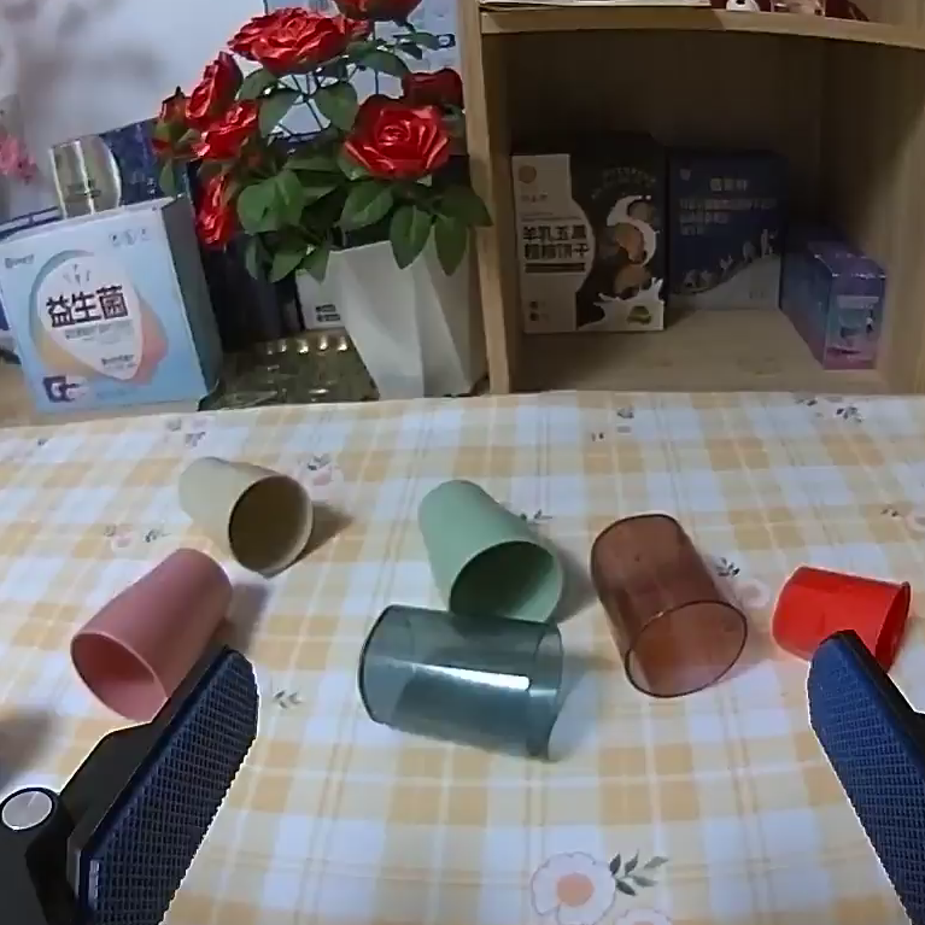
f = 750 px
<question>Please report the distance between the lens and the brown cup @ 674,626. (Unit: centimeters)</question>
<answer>around 36.6 centimeters</answer>
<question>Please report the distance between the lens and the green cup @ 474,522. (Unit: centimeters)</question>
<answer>around 43.8 centimeters</answer>
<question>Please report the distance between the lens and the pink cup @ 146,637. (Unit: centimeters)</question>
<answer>around 36.7 centimeters</answer>
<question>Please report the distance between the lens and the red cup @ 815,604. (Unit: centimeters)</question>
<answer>around 38.2 centimeters</answer>
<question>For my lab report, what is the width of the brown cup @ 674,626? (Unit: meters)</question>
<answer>around 0.060 meters</answer>
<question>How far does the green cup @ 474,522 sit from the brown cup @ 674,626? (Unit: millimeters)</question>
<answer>around 136 millimeters</answer>
